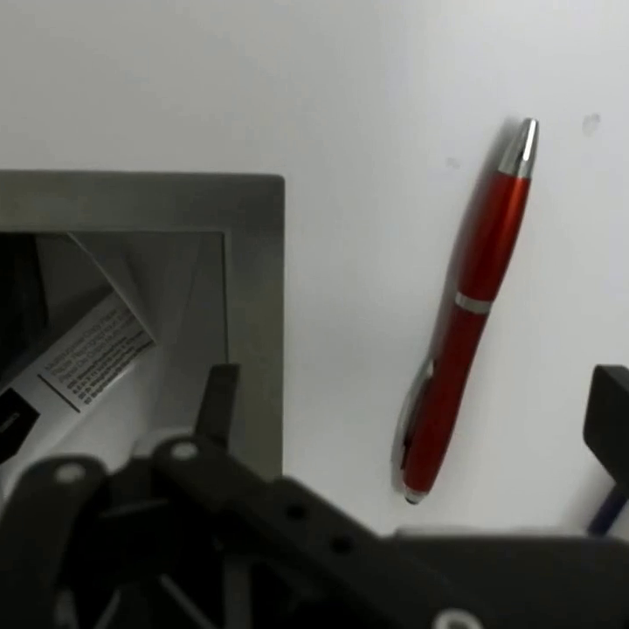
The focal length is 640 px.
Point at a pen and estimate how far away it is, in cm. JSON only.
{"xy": [487, 252], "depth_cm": 18.8}
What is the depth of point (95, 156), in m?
0.184
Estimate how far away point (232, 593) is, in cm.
9.7
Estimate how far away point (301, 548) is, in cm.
8.4
